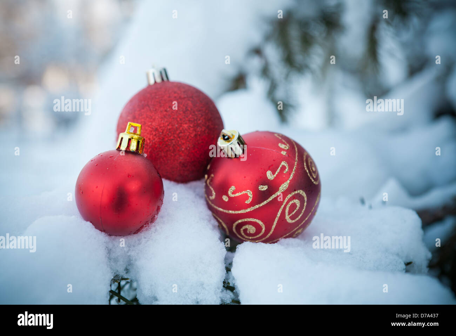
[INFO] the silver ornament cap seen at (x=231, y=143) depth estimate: 0.176 m
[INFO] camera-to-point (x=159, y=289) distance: 0.158 m
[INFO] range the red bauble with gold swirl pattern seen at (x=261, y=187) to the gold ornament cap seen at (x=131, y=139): 0.073 m
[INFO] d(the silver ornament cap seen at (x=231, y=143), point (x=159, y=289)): 0.083 m
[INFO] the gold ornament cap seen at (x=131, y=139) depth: 0.169 m
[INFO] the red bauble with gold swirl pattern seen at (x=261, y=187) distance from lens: 0.173 m
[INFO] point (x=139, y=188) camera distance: 0.160 m
